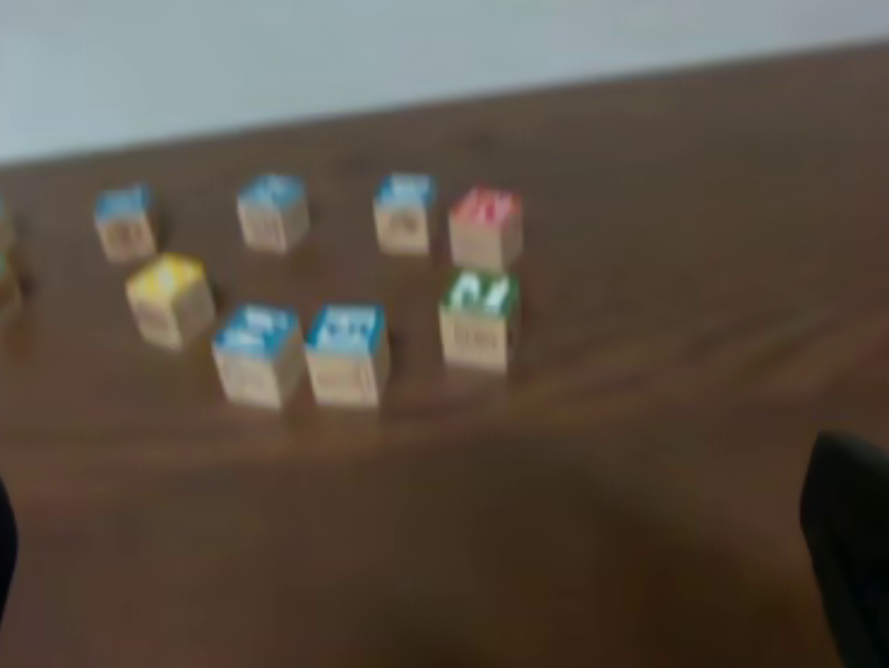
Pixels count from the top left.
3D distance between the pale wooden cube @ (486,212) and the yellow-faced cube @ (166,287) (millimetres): 166
